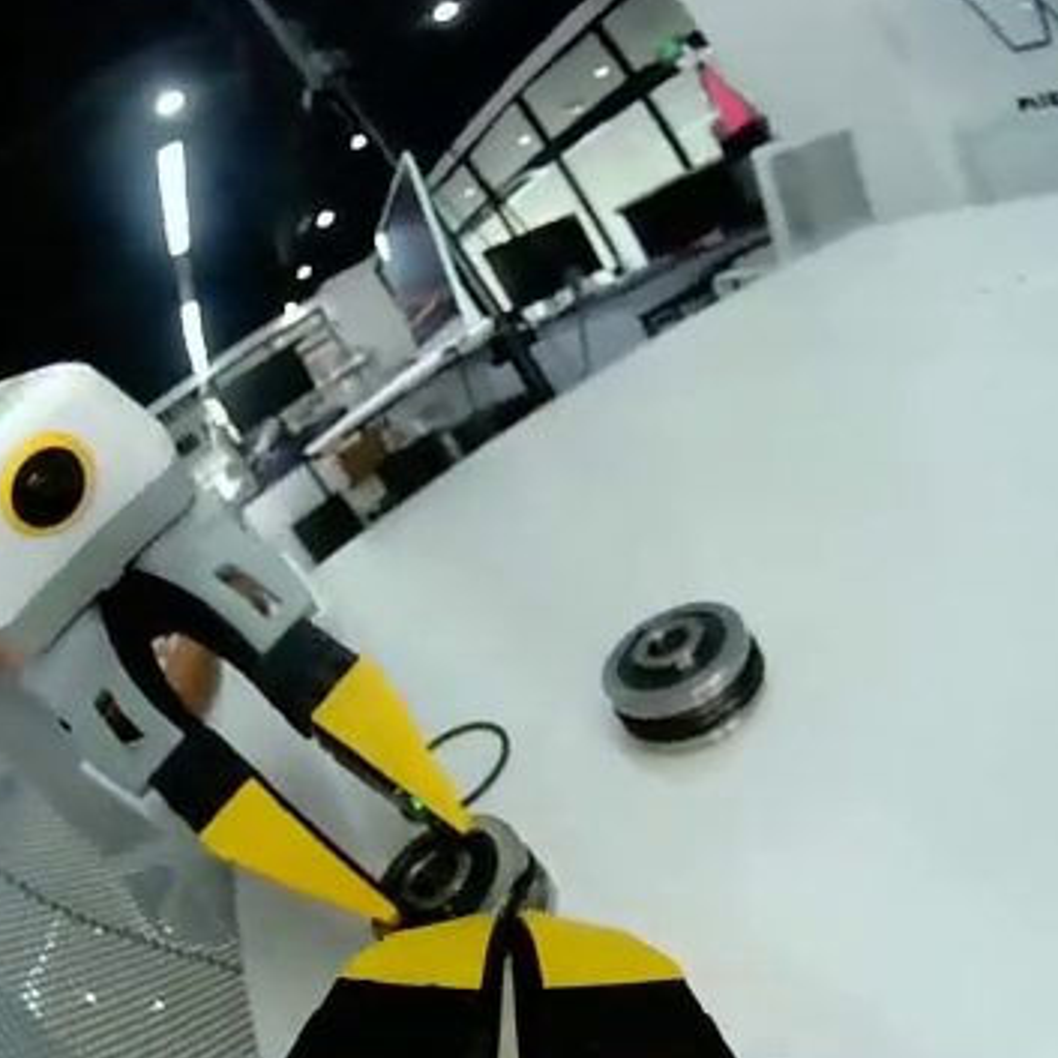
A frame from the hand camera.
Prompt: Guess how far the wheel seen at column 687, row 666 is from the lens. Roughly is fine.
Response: Roughly 158 mm

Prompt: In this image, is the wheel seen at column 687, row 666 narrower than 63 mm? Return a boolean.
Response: True

